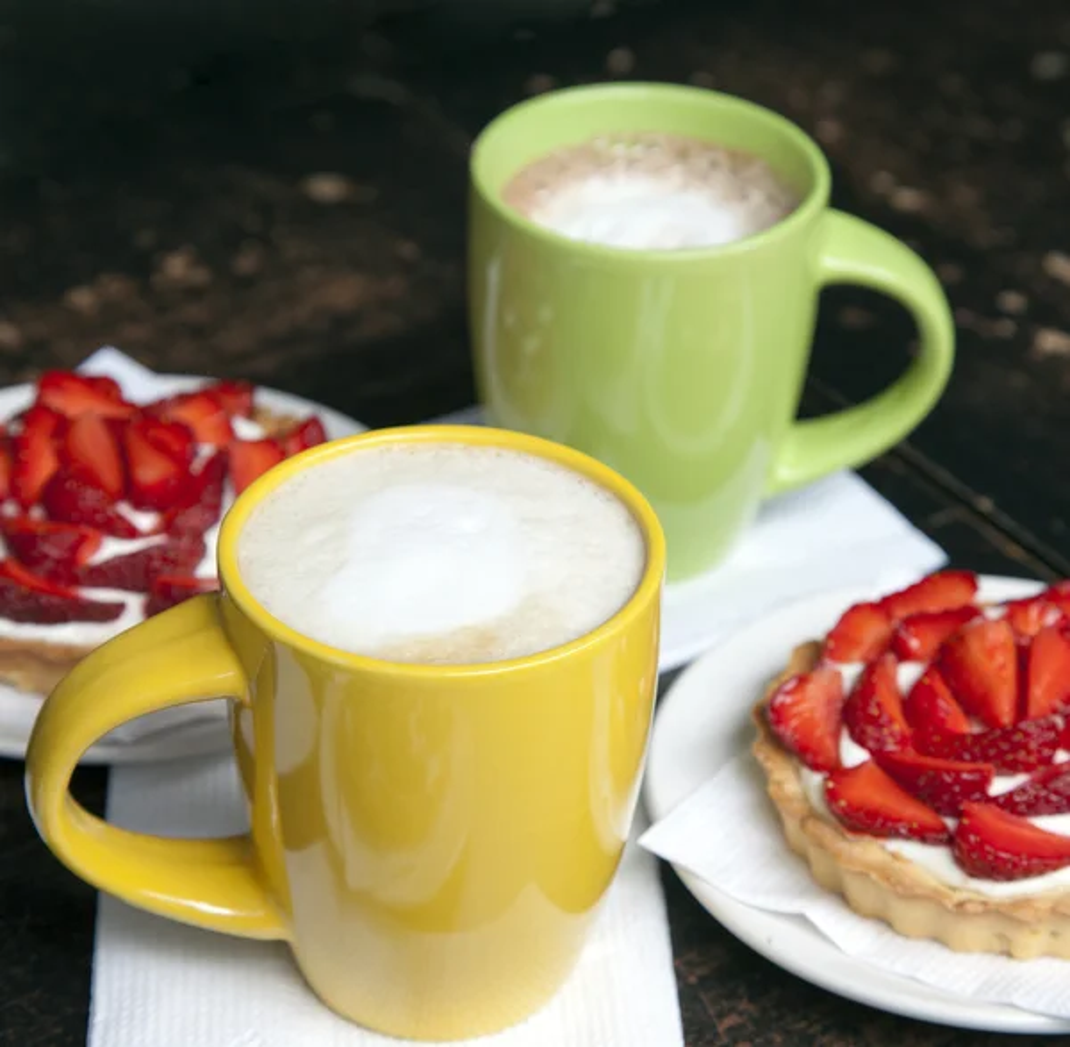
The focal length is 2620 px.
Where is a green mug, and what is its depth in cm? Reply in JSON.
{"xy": [683, 320], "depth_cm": 60.3}
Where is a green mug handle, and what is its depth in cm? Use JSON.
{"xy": [905, 393], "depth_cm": 66.5}
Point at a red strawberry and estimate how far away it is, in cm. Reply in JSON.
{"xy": [1001, 744], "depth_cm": 53.9}
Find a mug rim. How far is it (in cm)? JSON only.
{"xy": [468, 439], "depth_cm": 51.8}
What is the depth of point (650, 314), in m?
0.602
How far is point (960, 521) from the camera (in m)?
0.679
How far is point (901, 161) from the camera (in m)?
0.898
